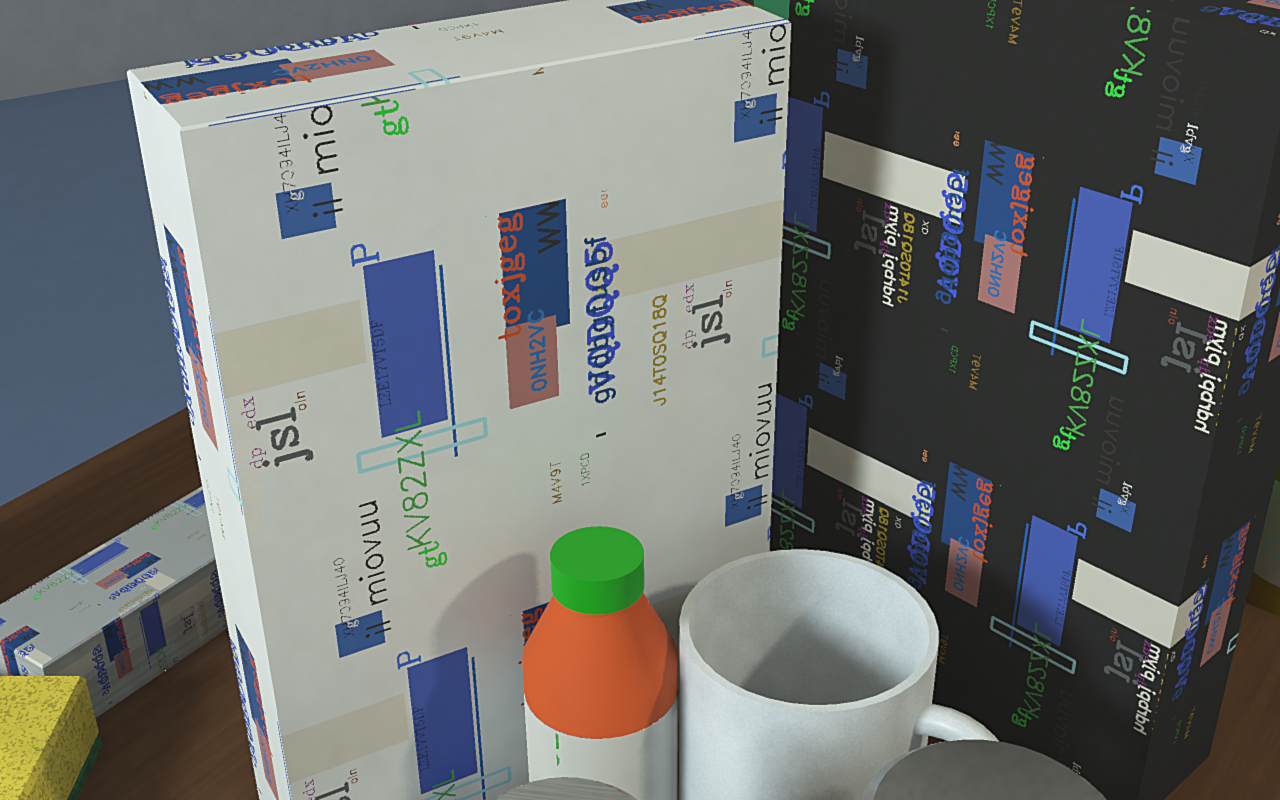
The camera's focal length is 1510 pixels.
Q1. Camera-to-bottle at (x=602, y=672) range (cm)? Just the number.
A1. 48.0

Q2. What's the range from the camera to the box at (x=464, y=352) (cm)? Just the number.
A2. 46.4

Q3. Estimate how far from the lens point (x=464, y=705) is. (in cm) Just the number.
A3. 52.8

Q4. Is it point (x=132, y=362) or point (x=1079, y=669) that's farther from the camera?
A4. point (x=132, y=362)

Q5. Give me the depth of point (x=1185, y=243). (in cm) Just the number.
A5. 45.6

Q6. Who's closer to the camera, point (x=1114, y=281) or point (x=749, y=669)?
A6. point (x=1114, y=281)

